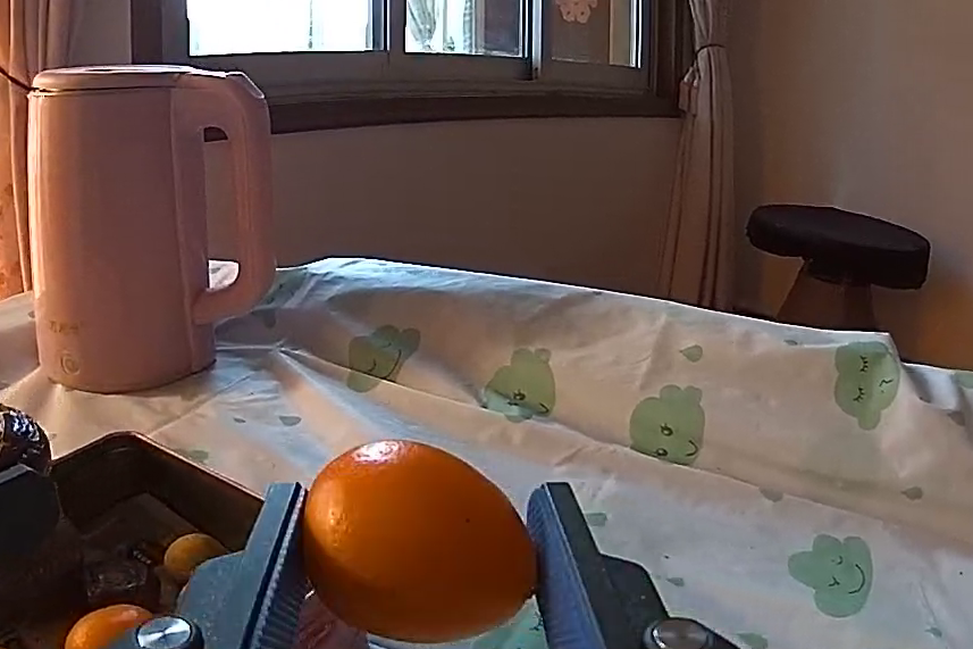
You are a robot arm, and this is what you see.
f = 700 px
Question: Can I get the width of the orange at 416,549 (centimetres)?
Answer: Somewhere near 3.6 cm.

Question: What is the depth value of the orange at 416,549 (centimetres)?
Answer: It's about 10.0 cm away.

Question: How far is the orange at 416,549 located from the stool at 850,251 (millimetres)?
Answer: 1990 mm

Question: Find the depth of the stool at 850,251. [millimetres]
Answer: 1661 mm from the camera.

